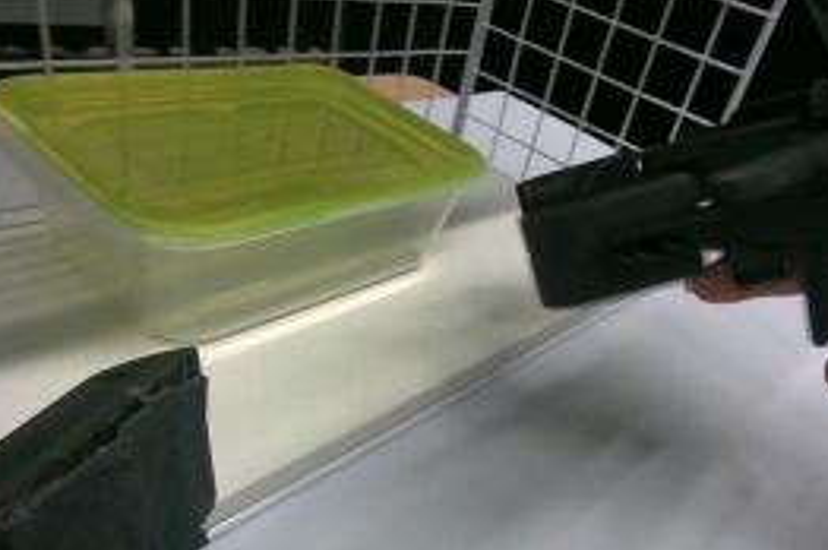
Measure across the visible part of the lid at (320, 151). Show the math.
True size ≈ 14.6 cm
Opposite edges: (50, 160), (470, 147)
Size in pixels = √((470 - 50)² + (160 - 147)²) = 420 px
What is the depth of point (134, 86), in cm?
25.6
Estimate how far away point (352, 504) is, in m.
0.20
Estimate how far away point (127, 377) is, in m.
0.07
